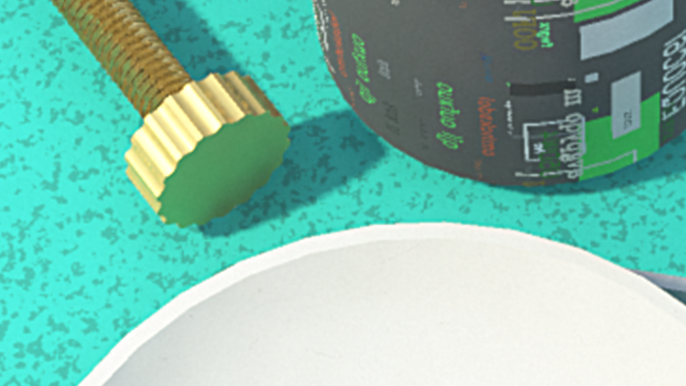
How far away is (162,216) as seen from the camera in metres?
0.534

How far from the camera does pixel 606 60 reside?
0.504 metres

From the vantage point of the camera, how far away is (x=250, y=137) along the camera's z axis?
530mm

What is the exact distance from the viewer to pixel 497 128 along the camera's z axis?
52.0 centimetres
